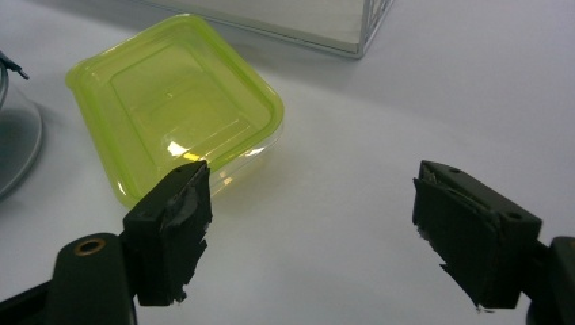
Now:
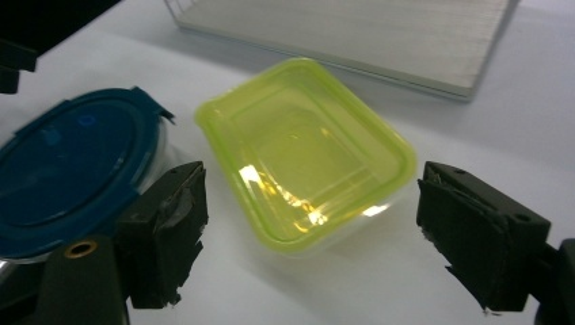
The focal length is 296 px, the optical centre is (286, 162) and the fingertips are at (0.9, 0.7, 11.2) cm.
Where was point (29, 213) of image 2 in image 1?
out of view
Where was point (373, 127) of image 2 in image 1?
[249, 82]
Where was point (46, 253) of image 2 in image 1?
out of view
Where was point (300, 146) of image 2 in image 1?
[179, 104]
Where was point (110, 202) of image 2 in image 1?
out of view
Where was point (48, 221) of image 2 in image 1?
out of view
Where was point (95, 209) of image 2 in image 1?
out of view
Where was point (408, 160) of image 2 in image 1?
[275, 109]
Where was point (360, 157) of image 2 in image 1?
[237, 108]
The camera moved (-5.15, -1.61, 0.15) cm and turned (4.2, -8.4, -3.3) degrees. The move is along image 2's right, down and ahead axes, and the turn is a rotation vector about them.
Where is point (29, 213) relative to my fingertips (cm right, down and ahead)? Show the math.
In image 1: out of view, so can't triangulate
Estimated depth: about 19.4 cm
Right of the camera: about -17.1 cm
Down from the camera: about 3.4 cm
From the fingertips = (right, down, depth) - fingertips = (-17.1, 3.4, 19.4) - (0.9, 0.7, 11.2) = (-18.0, 2.7, 8.2) cm
Between the fingers? no
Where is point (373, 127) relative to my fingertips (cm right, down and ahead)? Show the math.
In image 1: (249, 82)
Lens distortion: small
Corrected for the turn = (249, 82) rotated by (-4.2, 8.4, 3.3) degrees = (297, 105)
Disparity in x = 297 - 373 = -76 px
Pixels from centre = 297 - 286 = 11 px
Depth = (focal length * move right - pixels from centre * move ahead) / disparity = (296 * (-5.15) - 11 * 0.15) / (-76) = (-1524.4 - 1.65) / (-76) = -1526.05 / (-76) = 20.1 cm
Right of the camera = (x - centre x) * depth / focal length = (373 - 286) * 20.1 / 296 = 5.9 cm
Down from the camera = (y - centre y) * depth / focal length = (127 - 162) * 20.1 / 296 = -2.4 cm
From the fingertips = (right, down, depth) - fingertips = (5.9, -2.4, 20.1) - (0.9, 0.7, 11.2) = (5.0, -3.1, 8.9) cm
Between the fingers? no
